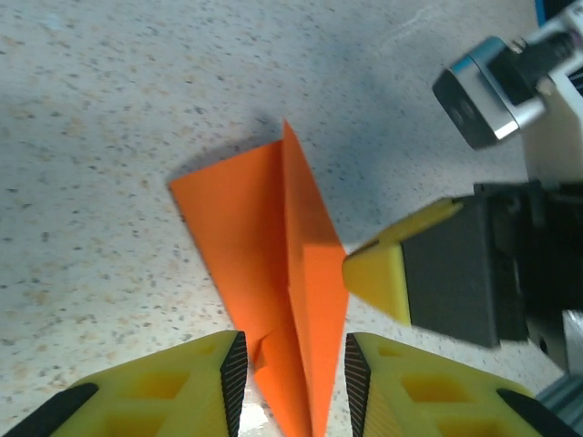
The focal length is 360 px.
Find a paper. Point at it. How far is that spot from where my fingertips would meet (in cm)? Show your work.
Where the fingertips would meet: at (296, 348), depth ≈ 9.3 cm
Paper: at (274, 247), depth ≈ 21.0 cm
Forward = object depth - fingertip depth = 21.0 - 9.3 = 11.7 cm
Right of the fingertips ≈ -1.1 cm
Down from the fingertips ≈ -1.7 cm
Total distance = √(forward² + right² + down²) = √(11.7² + (-1.1)² + (-1.7)²) = 11.9 cm
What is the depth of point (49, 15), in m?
0.16
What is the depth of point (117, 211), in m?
0.16
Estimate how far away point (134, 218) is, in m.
0.17
